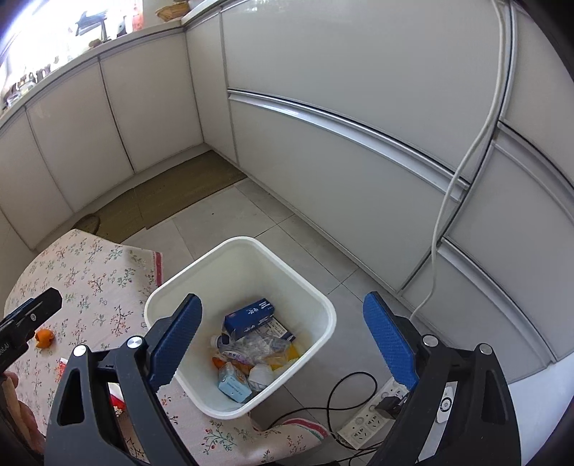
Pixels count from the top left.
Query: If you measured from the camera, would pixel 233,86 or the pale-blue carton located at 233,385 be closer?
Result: pale-blue carton located at 233,385
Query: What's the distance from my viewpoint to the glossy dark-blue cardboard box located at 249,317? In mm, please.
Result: 442
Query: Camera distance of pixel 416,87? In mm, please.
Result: 216
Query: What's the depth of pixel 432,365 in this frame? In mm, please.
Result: 53
